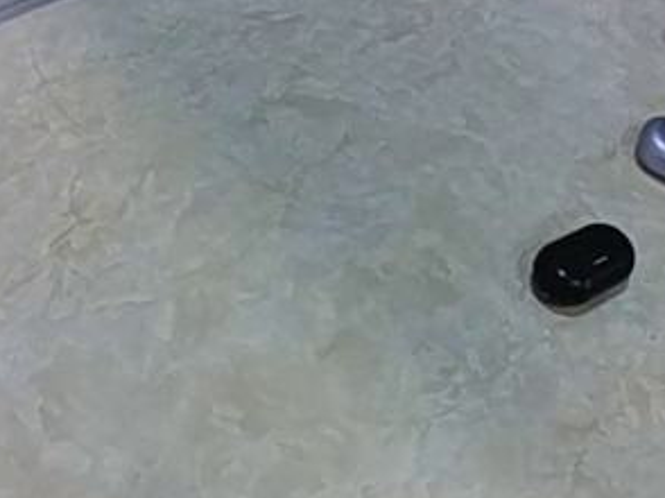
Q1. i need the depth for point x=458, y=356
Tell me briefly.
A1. The distance between the lens and point x=458, y=356 is 390 millimeters.

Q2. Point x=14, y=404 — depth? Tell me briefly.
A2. In camera coordinates, point x=14, y=404 has a depth of 351 millimeters.

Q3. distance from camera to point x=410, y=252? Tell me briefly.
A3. In camera coordinates, point x=410, y=252 has a depth of 429 millimeters.

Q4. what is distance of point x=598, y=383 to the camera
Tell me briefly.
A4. The distance between the lens and point x=598, y=383 is 386 millimeters.

